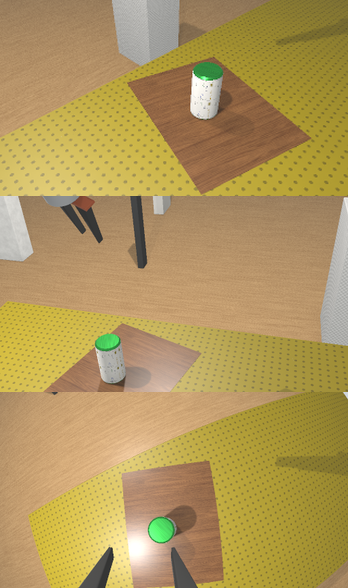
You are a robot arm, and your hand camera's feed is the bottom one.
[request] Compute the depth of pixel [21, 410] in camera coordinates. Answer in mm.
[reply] 1618 mm.
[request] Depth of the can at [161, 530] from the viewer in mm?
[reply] 441 mm.
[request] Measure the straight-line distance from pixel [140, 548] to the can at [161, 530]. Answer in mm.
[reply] 160 mm.
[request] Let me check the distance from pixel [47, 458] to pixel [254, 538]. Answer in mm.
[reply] 1770 mm.
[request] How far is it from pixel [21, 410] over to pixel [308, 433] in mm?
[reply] 2724 mm.
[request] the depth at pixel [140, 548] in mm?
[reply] 555 mm.
